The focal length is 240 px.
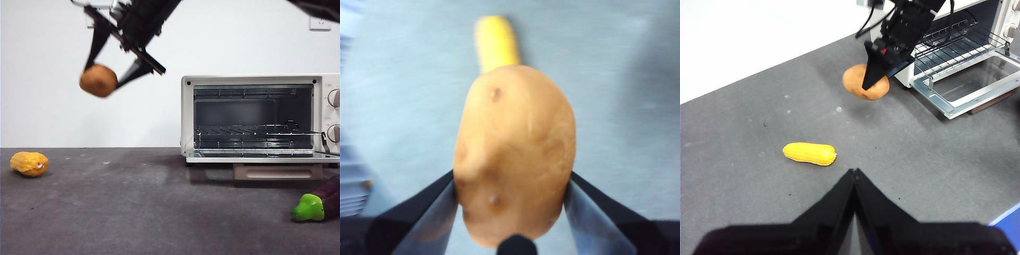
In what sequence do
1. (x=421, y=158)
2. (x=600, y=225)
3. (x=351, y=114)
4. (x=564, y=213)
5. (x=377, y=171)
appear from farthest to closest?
(x=351, y=114) → (x=377, y=171) → (x=421, y=158) → (x=564, y=213) → (x=600, y=225)

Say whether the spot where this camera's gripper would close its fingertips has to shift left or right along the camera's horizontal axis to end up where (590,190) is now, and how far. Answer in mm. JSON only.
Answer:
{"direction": "right", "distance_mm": 32}

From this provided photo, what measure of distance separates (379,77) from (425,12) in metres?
0.163

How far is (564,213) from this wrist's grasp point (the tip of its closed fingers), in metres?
0.189

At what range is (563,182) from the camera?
0.106m

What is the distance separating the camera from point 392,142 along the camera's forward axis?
44.7cm

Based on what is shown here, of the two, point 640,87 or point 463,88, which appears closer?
point 640,87

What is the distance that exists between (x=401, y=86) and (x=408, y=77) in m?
0.024

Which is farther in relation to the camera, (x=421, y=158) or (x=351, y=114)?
(x=351, y=114)

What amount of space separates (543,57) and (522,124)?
238 millimetres

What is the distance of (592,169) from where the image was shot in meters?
0.274

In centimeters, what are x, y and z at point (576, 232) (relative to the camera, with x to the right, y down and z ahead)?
(2.8, 4.8, 10.8)

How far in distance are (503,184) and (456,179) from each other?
0.085 ft

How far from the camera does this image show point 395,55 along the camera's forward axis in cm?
45.0

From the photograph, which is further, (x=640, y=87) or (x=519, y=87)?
(x=640, y=87)

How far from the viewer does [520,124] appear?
90mm

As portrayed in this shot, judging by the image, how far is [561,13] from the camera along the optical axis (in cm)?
29.8

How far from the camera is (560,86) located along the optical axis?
296mm

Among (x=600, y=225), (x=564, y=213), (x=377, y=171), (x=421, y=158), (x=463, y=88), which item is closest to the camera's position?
(x=600, y=225)

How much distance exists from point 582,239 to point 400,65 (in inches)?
17.49

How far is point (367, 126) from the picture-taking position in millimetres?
488

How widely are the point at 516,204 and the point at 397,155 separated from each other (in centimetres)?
40.6

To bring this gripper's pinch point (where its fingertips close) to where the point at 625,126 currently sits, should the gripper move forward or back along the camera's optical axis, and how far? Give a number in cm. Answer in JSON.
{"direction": "forward", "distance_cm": 13.6}

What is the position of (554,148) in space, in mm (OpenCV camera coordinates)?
(16, 9, 96)

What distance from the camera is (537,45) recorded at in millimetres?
312

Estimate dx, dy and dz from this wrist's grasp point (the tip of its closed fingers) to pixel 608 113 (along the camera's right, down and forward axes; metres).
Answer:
(0.104, -0.045, 0.145)

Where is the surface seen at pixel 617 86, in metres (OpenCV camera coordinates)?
(0.113, -0.045, 0.265)
